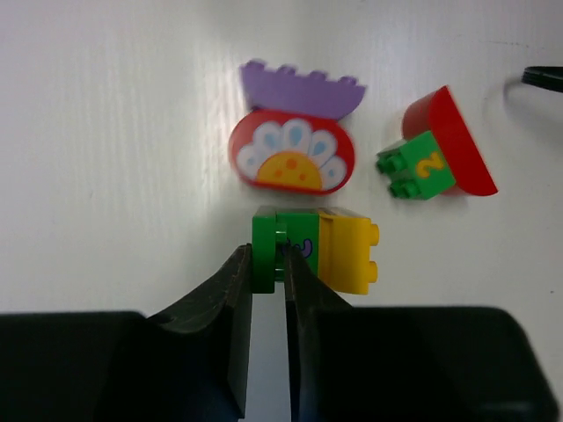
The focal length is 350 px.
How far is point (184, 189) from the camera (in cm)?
19.3
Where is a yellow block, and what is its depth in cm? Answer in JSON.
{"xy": [347, 233], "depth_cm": 14.2}
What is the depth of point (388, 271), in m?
0.209
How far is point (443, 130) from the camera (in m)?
0.176
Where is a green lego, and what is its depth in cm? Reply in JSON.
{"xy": [417, 169], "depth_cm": 17.6}
